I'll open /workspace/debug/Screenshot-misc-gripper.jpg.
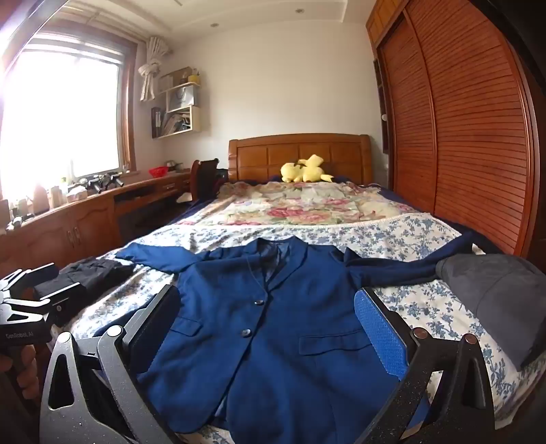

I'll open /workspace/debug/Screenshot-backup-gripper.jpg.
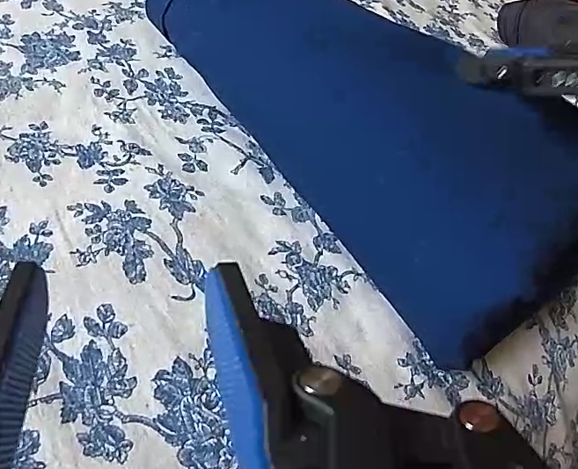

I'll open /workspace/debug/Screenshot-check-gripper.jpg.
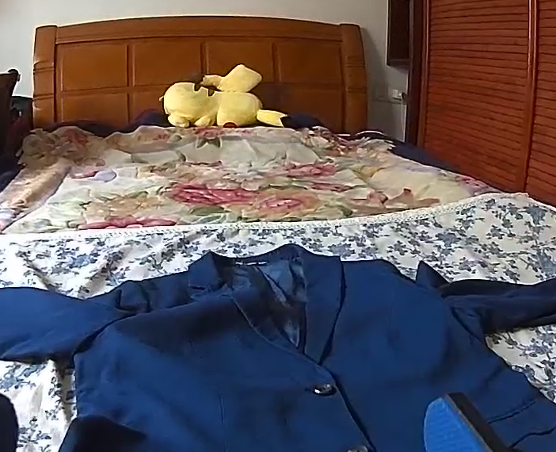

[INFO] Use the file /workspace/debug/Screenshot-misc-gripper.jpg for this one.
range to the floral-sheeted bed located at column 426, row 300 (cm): 36
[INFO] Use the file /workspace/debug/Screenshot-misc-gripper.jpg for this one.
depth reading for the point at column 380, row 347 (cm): 8
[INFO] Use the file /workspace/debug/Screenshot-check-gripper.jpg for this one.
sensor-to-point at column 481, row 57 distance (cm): 147
